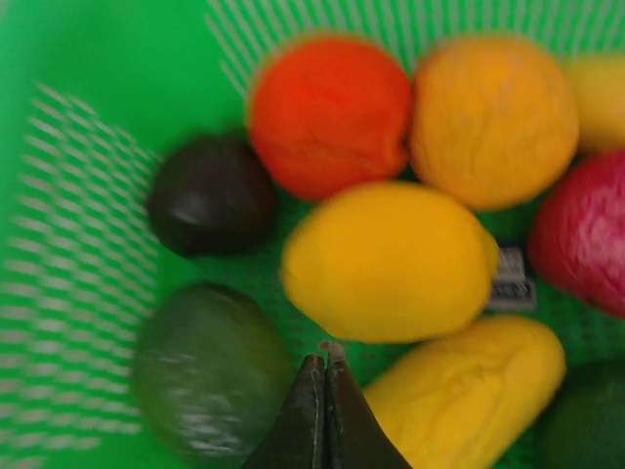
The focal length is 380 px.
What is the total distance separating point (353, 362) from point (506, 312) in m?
0.078

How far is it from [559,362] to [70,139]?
208mm

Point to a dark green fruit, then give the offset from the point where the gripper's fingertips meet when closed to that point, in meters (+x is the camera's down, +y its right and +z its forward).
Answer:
(210, 373), offset (0.014, -0.039, 0.039)

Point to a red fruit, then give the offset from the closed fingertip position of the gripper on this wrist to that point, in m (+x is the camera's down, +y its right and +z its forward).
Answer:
(328,115), offset (-0.081, 0.003, 0.053)

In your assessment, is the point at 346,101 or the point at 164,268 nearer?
the point at 346,101

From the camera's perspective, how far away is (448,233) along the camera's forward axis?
0.140m

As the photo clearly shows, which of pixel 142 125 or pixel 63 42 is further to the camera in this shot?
pixel 142 125

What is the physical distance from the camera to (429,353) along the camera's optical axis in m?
0.153

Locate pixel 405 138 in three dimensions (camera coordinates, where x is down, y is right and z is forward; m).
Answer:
(-0.040, 0.037, 0.156)

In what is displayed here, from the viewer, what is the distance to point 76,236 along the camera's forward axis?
0.482ft

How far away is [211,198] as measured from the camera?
156 millimetres

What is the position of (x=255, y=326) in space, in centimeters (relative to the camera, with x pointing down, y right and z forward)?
(3.5, -2.4, 14.8)

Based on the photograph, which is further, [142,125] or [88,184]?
[142,125]

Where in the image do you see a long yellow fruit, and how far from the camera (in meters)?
(465, 396), 0.138 meters

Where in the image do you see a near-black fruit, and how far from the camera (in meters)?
(210, 195), 0.156 meters

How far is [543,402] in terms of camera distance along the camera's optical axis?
14.3 centimetres

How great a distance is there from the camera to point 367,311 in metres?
0.142

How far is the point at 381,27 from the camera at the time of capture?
6.58 inches

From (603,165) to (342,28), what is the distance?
0.121 metres

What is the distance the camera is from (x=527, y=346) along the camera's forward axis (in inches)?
5.70

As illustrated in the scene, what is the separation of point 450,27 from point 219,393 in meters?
0.177

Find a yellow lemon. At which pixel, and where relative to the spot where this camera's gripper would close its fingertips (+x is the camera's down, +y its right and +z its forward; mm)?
[389, 262], offset (-25, 24, 44)
